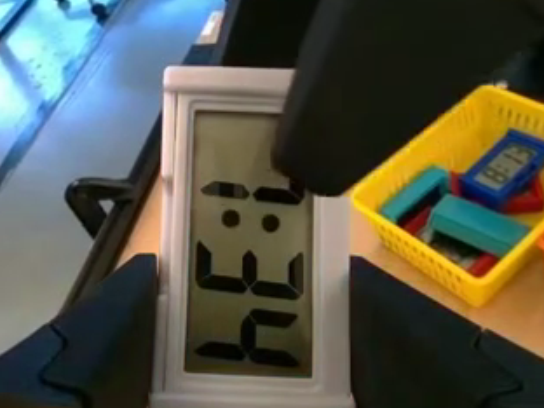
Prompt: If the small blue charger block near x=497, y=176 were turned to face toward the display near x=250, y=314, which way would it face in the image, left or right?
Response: left

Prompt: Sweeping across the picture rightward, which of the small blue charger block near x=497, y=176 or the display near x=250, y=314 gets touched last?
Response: the small blue charger block

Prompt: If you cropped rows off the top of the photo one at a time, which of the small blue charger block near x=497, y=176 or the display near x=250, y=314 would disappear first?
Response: the small blue charger block

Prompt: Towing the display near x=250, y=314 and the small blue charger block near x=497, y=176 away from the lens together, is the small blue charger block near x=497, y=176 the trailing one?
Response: no

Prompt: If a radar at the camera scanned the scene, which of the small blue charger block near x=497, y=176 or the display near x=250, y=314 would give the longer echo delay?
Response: the small blue charger block

